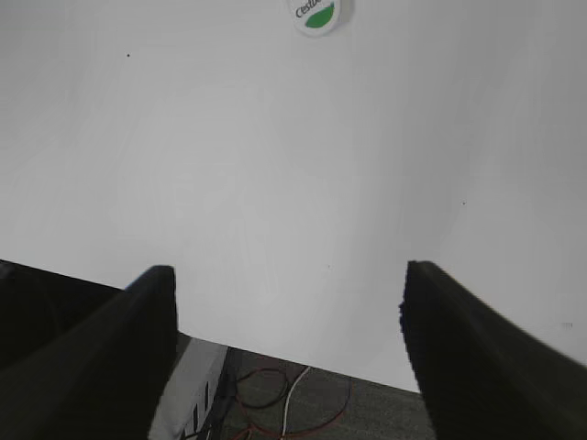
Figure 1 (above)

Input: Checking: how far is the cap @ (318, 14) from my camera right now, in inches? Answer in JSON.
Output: {"value_in": 10.5}
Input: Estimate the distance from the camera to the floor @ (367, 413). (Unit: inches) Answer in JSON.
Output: {"value_in": 42.1}
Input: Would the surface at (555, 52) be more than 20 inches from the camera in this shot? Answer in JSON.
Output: {"value": false}
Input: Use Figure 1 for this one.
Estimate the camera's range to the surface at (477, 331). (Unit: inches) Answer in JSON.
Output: {"value_in": 3.3}
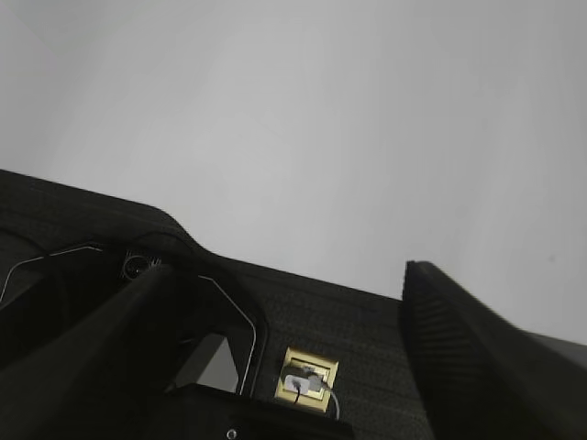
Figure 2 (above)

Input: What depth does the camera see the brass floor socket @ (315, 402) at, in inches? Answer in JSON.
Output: {"value_in": 34.1}
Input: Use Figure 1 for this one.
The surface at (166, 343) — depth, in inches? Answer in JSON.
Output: {"value_in": 4.4}
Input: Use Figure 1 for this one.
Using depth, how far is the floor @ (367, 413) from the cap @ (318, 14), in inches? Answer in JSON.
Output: {"value_in": 40.1}
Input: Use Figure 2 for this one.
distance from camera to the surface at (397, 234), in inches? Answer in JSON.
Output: {"value_in": 13.3}
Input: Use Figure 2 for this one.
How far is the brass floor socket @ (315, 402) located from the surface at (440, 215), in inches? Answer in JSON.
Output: {"value_in": 25.6}
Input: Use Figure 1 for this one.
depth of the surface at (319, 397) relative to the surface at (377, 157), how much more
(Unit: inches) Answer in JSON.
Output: {"value_in": 29.8}
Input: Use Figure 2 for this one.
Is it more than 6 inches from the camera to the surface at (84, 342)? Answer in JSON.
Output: {"value": false}
